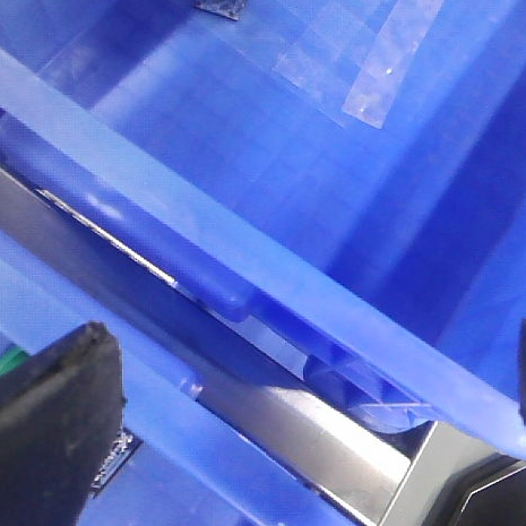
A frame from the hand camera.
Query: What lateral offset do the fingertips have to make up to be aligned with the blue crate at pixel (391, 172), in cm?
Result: 5.4 right
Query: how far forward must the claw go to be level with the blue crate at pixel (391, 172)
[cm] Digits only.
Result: 26.4
